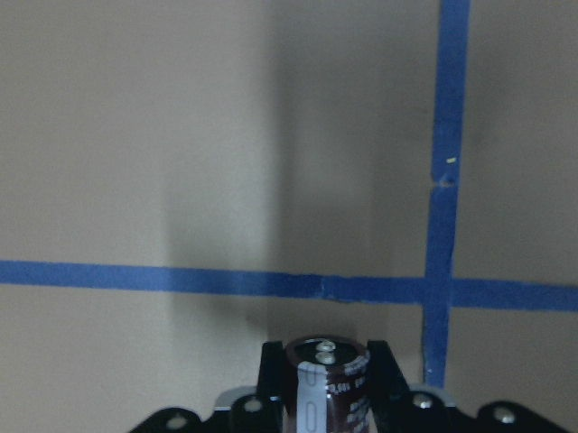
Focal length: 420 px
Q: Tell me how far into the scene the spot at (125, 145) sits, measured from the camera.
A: 162 millimeters.
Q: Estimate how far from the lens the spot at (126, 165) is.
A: 163 millimeters.
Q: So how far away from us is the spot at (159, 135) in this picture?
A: 160 millimeters.
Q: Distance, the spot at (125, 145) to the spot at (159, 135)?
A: 14 millimeters.
